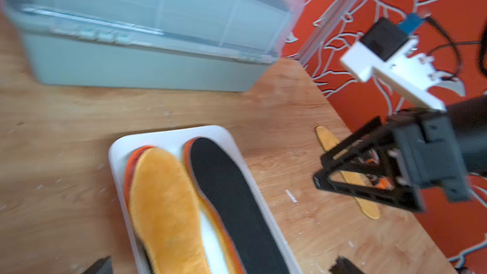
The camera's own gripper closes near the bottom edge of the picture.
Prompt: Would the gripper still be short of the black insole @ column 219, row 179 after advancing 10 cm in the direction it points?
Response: Yes.

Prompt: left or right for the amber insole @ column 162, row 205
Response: left

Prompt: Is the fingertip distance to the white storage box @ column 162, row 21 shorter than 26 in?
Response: Yes.

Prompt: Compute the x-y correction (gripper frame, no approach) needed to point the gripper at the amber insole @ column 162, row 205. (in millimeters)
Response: left: 66, down: 87

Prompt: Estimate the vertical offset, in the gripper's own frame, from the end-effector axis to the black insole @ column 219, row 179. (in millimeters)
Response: down: 99

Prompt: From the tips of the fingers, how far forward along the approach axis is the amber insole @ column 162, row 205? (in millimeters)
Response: 136

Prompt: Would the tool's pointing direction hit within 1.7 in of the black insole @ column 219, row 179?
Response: No.

